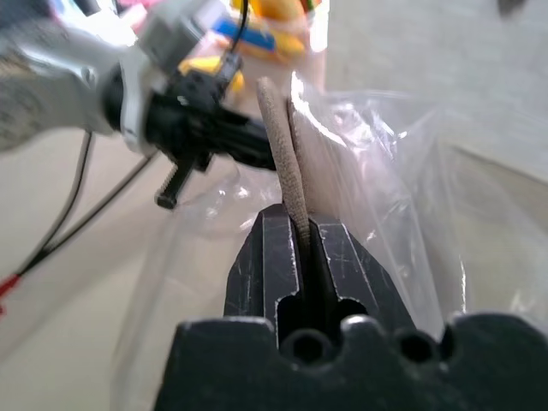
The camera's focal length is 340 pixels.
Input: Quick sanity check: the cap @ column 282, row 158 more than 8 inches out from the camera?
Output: no
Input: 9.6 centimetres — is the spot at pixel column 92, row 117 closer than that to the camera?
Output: no
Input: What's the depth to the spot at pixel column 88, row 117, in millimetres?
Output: 223 millimetres
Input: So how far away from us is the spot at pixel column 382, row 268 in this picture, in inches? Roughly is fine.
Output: 3 inches
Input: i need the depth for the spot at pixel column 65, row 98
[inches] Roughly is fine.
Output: 8 inches
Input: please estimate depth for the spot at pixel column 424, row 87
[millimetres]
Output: 251 millimetres
